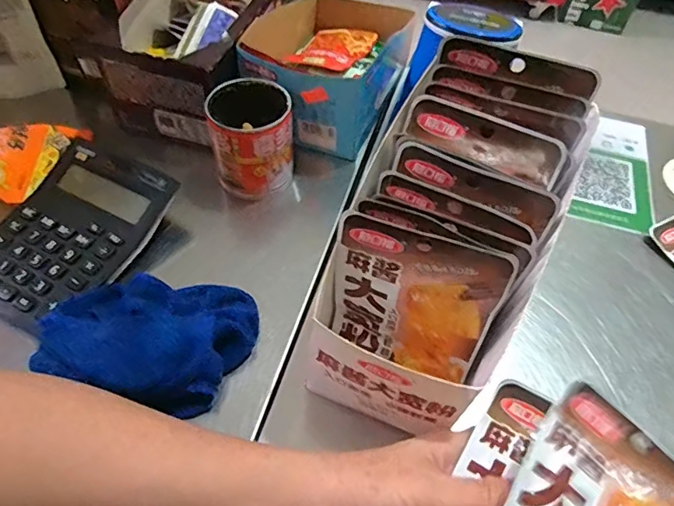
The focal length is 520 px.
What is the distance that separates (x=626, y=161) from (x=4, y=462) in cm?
51.8

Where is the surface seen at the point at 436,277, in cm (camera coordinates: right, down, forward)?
(5.0, 1.2, 25.9)

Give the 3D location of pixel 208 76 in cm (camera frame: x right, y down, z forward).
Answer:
(-9.7, -13.3, 39.0)

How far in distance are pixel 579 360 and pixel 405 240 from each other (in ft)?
0.61

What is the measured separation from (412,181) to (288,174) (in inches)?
6.67

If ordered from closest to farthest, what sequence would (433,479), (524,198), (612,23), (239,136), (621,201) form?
(433,479)
(524,198)
(239,136)
(621,201)
(612,23)

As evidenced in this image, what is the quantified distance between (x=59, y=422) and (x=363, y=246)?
0.17m

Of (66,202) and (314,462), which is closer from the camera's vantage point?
(314,462)

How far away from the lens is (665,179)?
18.55 inches

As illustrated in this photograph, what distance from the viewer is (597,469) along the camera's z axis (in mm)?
235

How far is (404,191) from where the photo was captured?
11.07 inches

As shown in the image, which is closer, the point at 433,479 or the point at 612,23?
the point at 433,479

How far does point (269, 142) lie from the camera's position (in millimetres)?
387

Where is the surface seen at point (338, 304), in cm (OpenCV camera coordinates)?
(0.1, 3.2, 31.7)

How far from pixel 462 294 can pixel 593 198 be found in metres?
0.26

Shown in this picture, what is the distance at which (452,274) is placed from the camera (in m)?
0.26

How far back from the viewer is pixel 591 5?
203.3 centimetres

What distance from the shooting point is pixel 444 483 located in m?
0.24

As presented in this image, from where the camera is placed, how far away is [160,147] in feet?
1.50

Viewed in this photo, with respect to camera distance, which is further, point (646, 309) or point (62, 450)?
point (646, 309)

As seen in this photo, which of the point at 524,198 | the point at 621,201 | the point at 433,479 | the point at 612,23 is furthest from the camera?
the point at 612,23

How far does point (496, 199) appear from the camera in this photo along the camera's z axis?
270 mm

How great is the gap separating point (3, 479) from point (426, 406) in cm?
20.4
